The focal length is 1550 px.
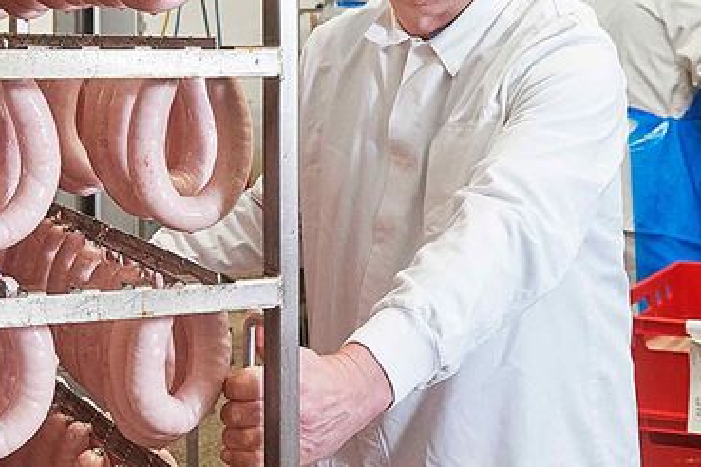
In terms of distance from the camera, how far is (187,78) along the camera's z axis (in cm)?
122

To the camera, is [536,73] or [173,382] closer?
[173,382]

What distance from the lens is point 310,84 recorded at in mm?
2190

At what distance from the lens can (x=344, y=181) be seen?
2067 mm

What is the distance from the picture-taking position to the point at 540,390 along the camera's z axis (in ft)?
6.22

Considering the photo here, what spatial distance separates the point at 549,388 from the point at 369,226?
1.05 feet

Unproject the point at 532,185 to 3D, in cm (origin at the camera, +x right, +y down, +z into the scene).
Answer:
(20, -5, 165)

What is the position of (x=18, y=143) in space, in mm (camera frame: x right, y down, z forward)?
(-248, -68, 1167)

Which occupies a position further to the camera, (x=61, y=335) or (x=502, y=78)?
(x=502, y=78)

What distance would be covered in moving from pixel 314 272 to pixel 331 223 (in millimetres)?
81

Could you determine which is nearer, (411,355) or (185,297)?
(185,297)

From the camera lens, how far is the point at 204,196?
4.10 ft

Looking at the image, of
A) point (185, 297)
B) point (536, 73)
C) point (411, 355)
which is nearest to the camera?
point (185, 297)

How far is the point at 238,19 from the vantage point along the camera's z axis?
222 inches

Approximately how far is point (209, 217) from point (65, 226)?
1.36 feet

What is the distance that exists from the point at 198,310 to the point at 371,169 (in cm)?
91

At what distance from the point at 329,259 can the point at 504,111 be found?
1.21 feet

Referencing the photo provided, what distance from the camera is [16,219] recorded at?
117 cm

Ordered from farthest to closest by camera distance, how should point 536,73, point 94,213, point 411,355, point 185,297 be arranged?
1. point 94,213
2. point 536,73
3. point 411,355
4. point 185,297

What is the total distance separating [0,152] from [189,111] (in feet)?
0.51

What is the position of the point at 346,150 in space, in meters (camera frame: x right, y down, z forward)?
(-0.01, -0.11, 2.08)

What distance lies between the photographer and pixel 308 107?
2179 millimetres

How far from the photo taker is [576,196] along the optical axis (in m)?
1.70
